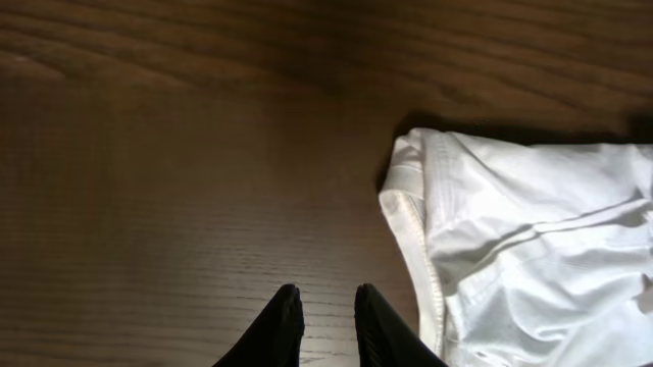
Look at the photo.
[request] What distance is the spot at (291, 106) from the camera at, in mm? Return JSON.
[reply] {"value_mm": 218}
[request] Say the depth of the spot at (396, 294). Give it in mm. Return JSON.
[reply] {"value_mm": 233}
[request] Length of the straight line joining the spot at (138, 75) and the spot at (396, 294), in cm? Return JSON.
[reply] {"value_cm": 22.3}
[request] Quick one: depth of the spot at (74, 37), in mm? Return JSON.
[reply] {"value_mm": 200}
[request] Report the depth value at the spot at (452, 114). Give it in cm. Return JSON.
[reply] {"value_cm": 23.0}
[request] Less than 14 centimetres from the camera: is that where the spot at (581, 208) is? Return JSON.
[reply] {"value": false}
